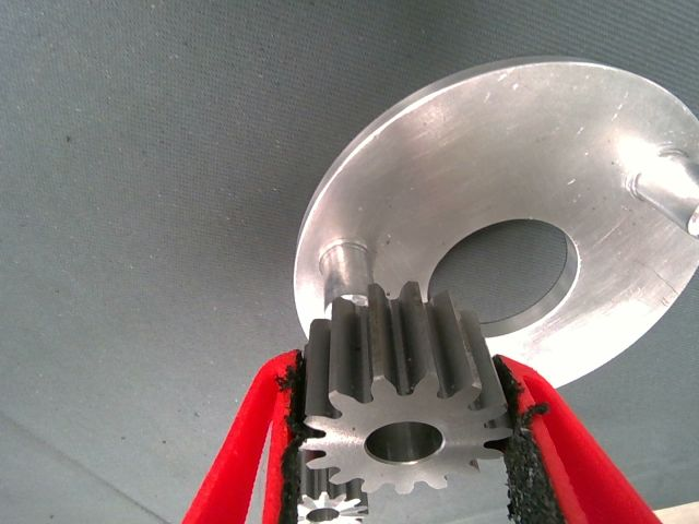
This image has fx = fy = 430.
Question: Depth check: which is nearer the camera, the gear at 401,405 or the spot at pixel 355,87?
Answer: The gear at 401,405.

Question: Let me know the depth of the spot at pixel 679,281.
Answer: Roughly 15.2 centimeters.

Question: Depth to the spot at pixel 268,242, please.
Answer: Roughly 13.1 centimeters.

